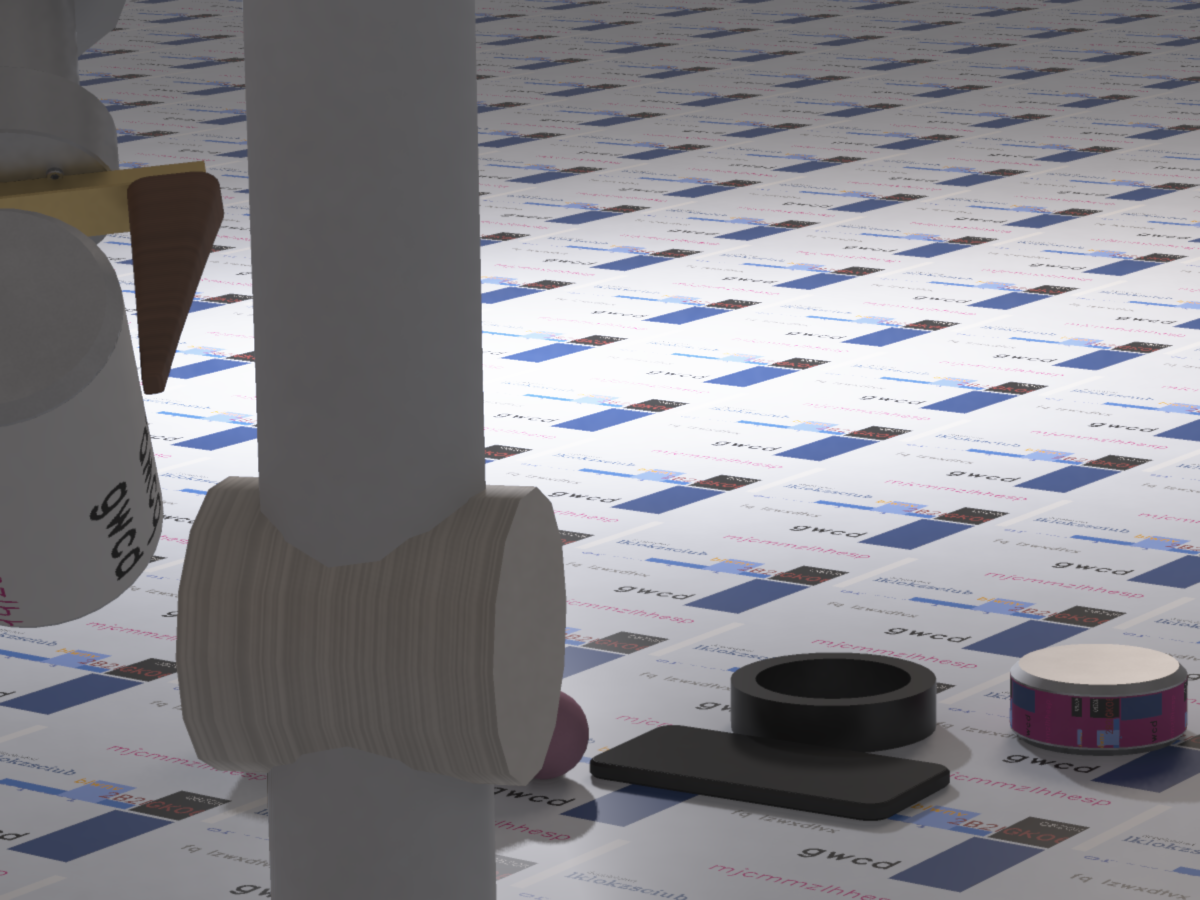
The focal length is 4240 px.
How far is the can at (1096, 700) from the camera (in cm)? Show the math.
Real size ≈ 8.4 cm
Edges: (1010, 700), (1187, 700)
Size in pixels = 1187 - 1010 = 177 px
Distance from the camera = focal length * real size / size in pixels = 4240 * 8.4 / 177 = 201.2 cm
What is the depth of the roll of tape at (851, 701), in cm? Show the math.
Real size ≈ 9.9 cm
Edges: (730, 696), (935, 706)
Size in pixels = sqrt((935 - 730)^2 + (706 - 696)^2) = 205 px
Distance from the camera = focal length * real size / size in pixels = 4240 * 9.9 / 205 = 204.8 cm
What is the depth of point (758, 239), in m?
3.548
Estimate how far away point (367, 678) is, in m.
1.520
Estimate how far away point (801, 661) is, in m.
2.103
